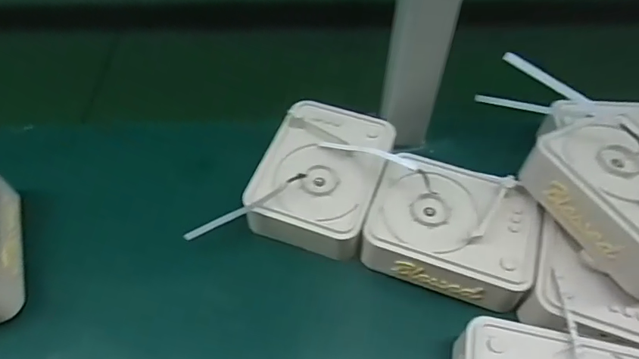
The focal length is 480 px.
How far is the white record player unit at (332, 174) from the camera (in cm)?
41.7
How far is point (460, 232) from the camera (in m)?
0.360
